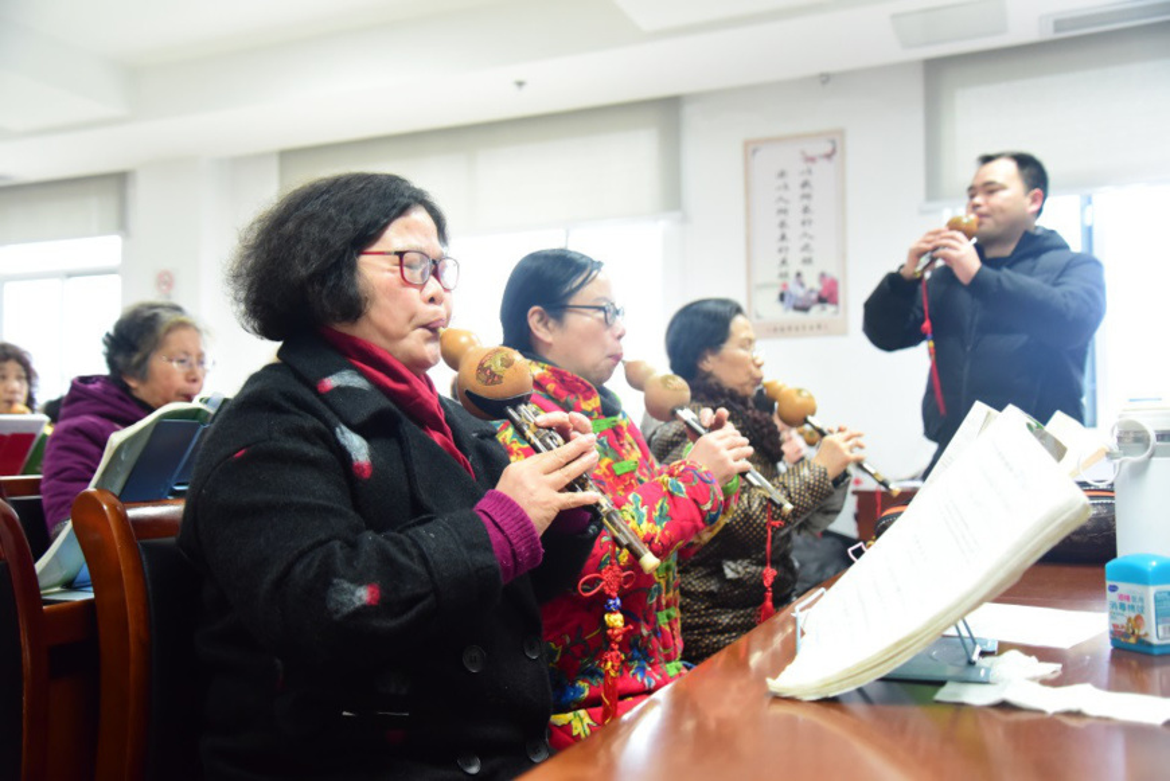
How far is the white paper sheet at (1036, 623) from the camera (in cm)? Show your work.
Endpoints: (965, 620), (1108, 632)
Real span: about 15.8 cm
Span in the image = sqrt((1108 - 965)^2 + (632 - 620)^2) = 144 px
Focal length: about 980 px
Depth = focal length * real span / span in the image = 980 * 15.8 / 144 = 107.5 cm
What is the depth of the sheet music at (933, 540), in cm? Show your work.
Endpoints: (771, 691), (1056, 439)
Real span: about 29.5 cm
Span in the image = sqrt((1056 - 771)^2 + (691 - 439)^2) = 380 px
Depth = focal length * real span / span in the image = 980 * 29.5 / 380 = 76.1 cm
